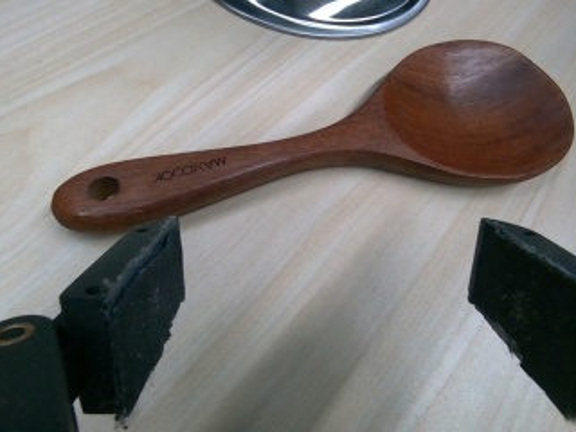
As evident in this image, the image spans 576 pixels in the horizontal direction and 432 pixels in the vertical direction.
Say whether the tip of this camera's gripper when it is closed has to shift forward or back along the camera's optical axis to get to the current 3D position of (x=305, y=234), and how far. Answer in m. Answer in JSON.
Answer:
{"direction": "forward", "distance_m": 0.033}

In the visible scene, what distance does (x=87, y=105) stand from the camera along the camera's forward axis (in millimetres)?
160

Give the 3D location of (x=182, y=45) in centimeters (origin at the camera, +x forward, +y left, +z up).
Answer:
(18.1, 4.9, 7.9)

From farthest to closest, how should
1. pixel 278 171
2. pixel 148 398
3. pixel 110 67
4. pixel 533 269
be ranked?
1. pixel 110 67
2. pixel 278 171
3. pixel 148 398
4. pixel 533 269

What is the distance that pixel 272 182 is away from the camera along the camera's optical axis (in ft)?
0.51

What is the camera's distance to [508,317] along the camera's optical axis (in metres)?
0.08

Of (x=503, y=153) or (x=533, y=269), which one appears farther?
(x=503, y=153)

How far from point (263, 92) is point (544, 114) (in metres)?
0.12

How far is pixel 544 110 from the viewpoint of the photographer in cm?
17.1

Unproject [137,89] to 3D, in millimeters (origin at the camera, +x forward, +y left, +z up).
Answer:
(167, 64, 54)

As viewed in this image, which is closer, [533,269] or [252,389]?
[533,269]

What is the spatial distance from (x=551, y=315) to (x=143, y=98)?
16.0 centimetres

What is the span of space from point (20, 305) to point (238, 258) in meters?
0.07

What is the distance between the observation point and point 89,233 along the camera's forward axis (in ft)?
0.45

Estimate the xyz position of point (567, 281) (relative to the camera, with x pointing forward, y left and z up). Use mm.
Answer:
(68, -49, -12)

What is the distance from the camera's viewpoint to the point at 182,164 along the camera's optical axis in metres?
0.14

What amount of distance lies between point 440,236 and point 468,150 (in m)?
0.04

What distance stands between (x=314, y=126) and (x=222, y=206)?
0.180ft

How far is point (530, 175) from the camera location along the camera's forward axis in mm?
157

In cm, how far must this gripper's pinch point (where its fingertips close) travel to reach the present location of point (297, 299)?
3.2

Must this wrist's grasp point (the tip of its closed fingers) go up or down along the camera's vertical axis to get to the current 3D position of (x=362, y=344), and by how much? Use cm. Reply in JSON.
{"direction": "down", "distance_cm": 3.6}

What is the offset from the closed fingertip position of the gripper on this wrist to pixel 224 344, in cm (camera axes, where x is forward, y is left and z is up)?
(1.3, 3.2, -3.4)

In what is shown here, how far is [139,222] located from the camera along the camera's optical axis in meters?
0.13

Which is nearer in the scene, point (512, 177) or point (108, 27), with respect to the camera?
point (512, 177)

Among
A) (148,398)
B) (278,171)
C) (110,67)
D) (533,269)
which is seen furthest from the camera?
(110,67)

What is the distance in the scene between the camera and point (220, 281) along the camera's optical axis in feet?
0.44

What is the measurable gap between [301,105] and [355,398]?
120mm
